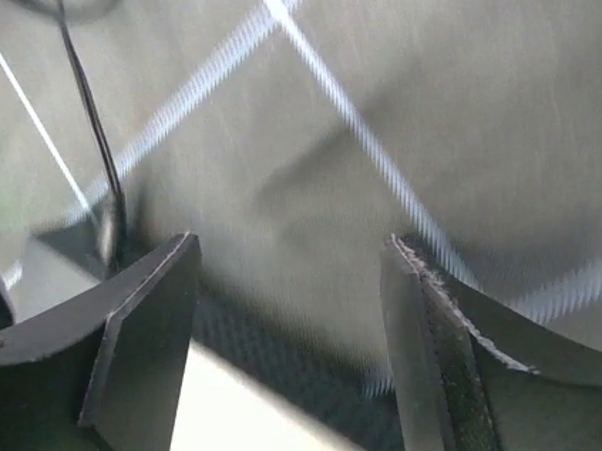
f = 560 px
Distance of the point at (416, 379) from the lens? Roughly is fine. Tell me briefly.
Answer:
The point at (416, 379) sits about 11 centimetres away.
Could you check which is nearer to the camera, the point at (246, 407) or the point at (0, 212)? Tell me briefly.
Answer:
the point at (246, 407)
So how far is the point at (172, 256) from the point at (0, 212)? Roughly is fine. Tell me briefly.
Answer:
About 16 centimetres apart.
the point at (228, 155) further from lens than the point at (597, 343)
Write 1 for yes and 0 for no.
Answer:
1
